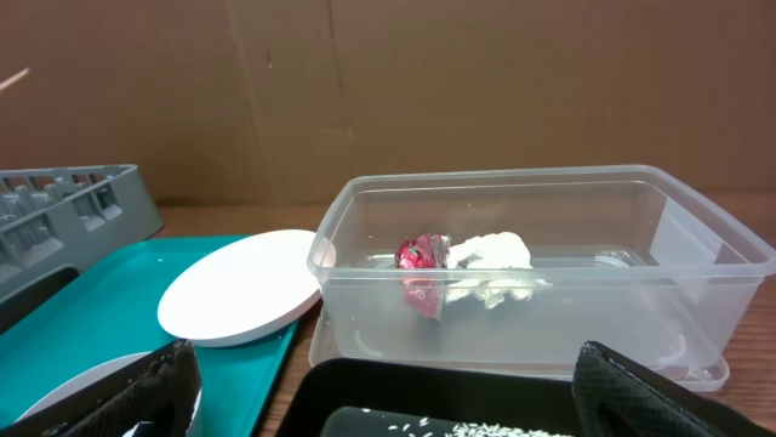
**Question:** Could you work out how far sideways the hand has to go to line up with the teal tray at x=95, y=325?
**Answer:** Left: 30.7cm

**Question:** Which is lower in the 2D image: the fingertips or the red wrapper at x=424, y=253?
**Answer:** The fingertips

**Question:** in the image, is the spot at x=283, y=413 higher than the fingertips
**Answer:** No

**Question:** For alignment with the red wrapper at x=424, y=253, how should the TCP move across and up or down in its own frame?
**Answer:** Right: 3.9cm, down: 13.1cm

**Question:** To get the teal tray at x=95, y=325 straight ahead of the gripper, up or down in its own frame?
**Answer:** Down

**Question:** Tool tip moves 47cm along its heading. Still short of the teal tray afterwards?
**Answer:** No

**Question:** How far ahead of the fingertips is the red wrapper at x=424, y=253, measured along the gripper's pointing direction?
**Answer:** 28.1cm

